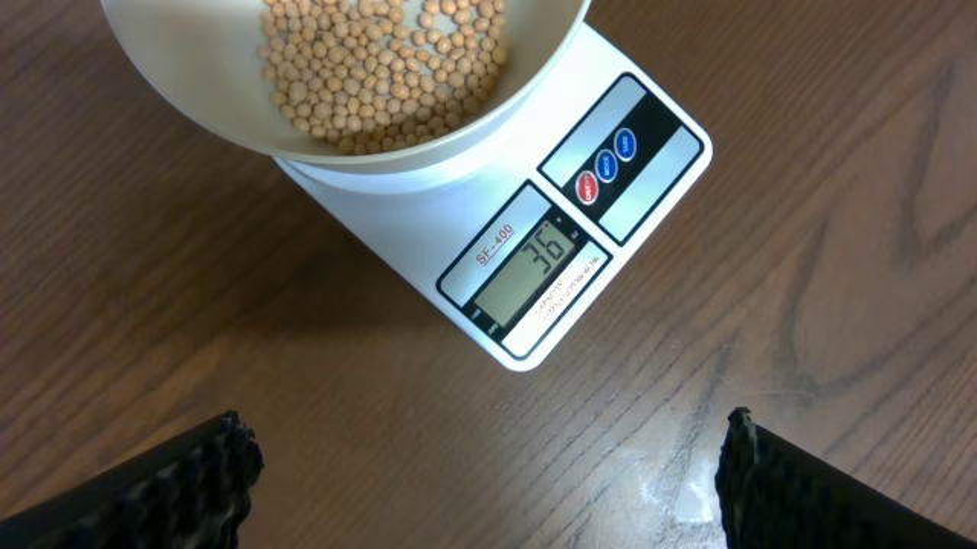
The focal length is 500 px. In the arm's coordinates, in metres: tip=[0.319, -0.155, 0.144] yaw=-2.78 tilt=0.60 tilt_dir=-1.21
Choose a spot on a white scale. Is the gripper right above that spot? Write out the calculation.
White scale: at (510, 243)
Where the gripper would land: (490, 385)
Gap right in the picture ≈ 0.009 m
Gap up in the picture ≈ 0.068 m
Picture right, in the arm's axes = (cos(yaw), sin(yaw)) = (cos(-2.78), sin(-2.78)) = (-0.935, -0.354)
Picture up, in the arm's axes = (-sin(yaw), cos(yaw)) = (0.354, -0.935)
Move = gap right × picture right + gap up × picture up = 0.009 × (-0.935, -0.354) + 0.068 × (0.354, -0.935) = (0.016, -0.067) m
Target = tip + move = (0.319, -0.155) + (0.016, -0.067) = (0.335, -0.222) m
Length of the move = √(0.016² + (-0.067)²) = 0.069 m
Lined up (within 0.02 m)? 0.069 ≥ 0.02, so no
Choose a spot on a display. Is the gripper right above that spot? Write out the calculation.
Display: at (544, 252)
Where the gripper would land: (490, 385)
Gap right in the picture ≈ 0.024 m
Gap up in the picture ≈ 0.065 m
Picture right, in the arm's axes = (cos(yaw), sin(yaw)) = (cos(-2.78), sin(-2.78)) = (-0.935, -0.354)
Picture up, in the arm's axes = (-sin(yaw), cos(yaw)) = (0.354, -0.935)
Move = gap right × picture right + gap up × picture up = 0.024 × (-0.935, -0.354) + 0.065 × (0.354, -0.935) = (0.001, -0.069) m
Target = tip + move = (0.319, -0.155) + (0.001, -0.069) = (0.320, -0.224) m
Length of the move = √(0.001² + (-0.069)²) = 0.069 m
Lined up (within 0.02 m)? 0.069 ≥ 0.02, so no
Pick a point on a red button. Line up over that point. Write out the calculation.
Red button: at (588, 188)
Where the gripper would land: (490, 385)
Gap right in the picture ≈ 0.046 m
Gap up in the picture ≈ 0.096 m
Picture right, in the arm's axes = (cos(yaw), sin(yaw)) = (cos(-2.78), sin(-2.78)) = (-0.935, -0.354)
Picture up, in the arm's axes = (-sin(yaw), cos(yaw)) = (0.354, -0.935)
Move = gap right × picture right + gap up × picture up = 0.046 × (-0.935, -0.354) + 0.096 × (0.354, -0.935) = (-0.009, -0.106) m
Target = tip + move = (0.319, -0.155) + (-0.009, -0.106) = (0.310, -0.261) m
Length of the move = √((-0.009)² + (-0.106)²) = 0.106 m
Already lined up (within 0.02 m)? 0.106 ≥ 0.02, so no
